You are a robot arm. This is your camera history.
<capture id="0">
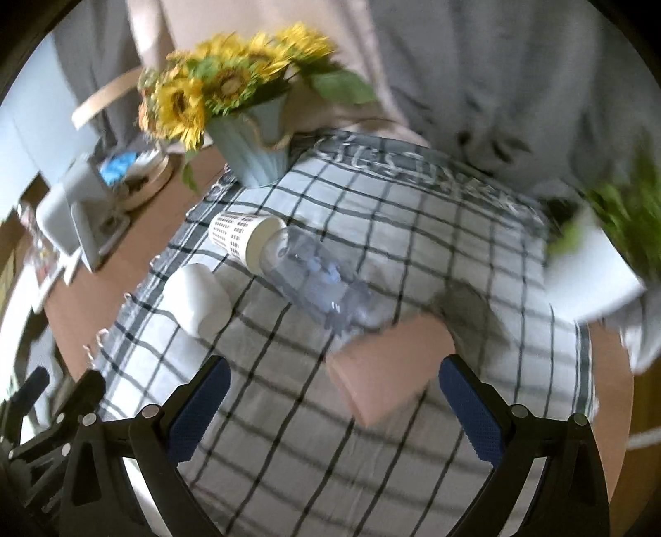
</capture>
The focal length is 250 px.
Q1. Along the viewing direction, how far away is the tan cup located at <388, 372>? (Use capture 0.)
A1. 18.8 cm.

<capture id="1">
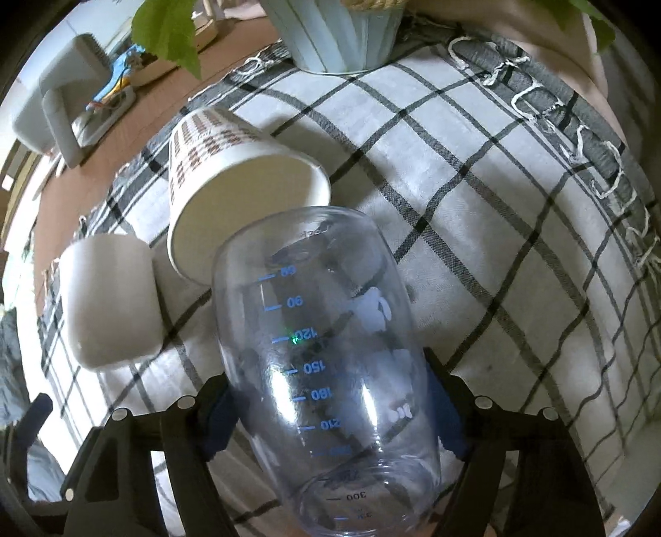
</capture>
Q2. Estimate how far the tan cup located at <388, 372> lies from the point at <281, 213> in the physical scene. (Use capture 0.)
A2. 27.9 cm.

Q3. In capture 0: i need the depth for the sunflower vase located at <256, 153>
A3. 33.6 cm.

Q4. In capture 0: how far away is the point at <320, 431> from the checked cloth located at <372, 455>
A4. 5.7 cm.

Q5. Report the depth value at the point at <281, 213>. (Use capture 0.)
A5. 36.8 cm.

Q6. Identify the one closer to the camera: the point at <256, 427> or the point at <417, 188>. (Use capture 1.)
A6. The point at <256, 427>.

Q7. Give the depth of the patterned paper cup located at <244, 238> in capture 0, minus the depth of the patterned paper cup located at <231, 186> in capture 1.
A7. 19.0 cm.

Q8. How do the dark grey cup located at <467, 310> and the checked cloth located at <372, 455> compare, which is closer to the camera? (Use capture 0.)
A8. The checked cloth.

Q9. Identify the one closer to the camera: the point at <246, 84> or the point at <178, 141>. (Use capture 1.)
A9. The point at <178, 141>.

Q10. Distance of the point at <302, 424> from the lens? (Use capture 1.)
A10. 7.0 cm.

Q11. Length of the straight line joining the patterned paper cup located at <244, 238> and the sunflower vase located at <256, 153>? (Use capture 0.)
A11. 16.4 cm.

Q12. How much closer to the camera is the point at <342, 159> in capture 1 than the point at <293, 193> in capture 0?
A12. 24.8 cm.

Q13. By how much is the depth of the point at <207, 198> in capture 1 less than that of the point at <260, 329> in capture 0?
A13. 20.5 cm.

